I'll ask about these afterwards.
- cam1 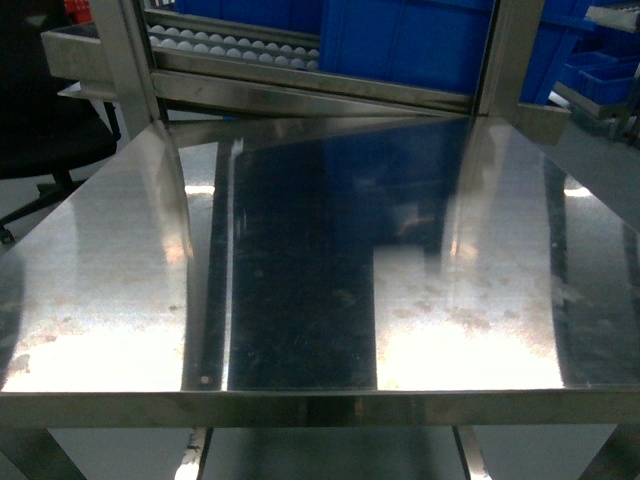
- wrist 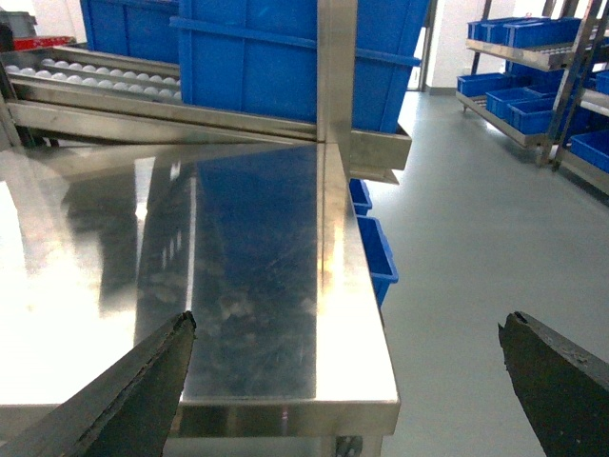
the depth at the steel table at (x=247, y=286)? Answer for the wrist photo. Roughly 13.7 inches from the viewpoint.
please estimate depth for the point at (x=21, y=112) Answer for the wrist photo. 27.7 inches, roughly.
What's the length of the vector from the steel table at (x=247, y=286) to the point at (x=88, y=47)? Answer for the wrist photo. Just about 45.5 inches.
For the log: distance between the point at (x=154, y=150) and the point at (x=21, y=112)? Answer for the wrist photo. It's about 10.5 inches.
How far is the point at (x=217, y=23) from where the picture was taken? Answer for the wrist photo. 27.7 inches or so.
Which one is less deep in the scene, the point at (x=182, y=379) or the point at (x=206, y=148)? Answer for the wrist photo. The point at (x=182, y=379) sits closer.
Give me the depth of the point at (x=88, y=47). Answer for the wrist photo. Roughly 43.9 inches from the viewpoint.
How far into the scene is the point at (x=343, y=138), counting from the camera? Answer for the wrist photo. About 28.3 inches from the camera.
